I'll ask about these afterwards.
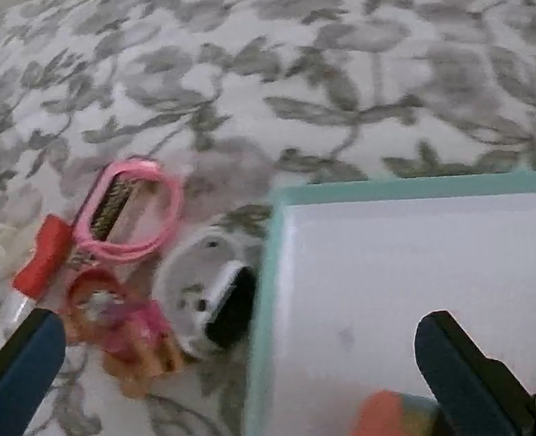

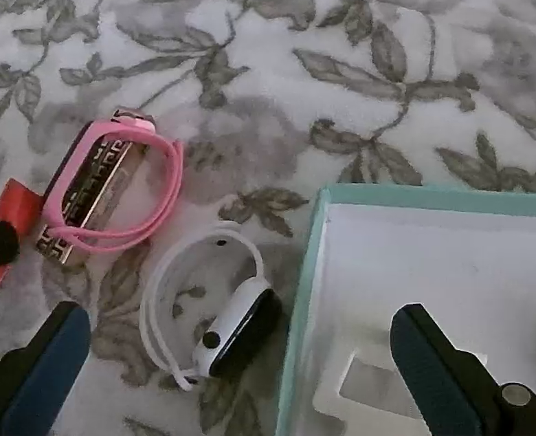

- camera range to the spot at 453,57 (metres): 0.20
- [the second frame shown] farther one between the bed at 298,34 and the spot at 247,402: bed at 298,34
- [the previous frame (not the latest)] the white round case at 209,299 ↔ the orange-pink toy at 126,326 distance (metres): 0.04
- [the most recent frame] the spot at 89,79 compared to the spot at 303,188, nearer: spot at 303,188
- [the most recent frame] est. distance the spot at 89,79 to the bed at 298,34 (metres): 0.12
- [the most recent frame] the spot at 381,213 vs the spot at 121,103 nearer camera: spot at 381,213
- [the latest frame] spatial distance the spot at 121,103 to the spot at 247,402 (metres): 0.16
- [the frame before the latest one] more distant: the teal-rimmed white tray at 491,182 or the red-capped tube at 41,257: red-capped tube
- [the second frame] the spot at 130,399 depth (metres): 0.16
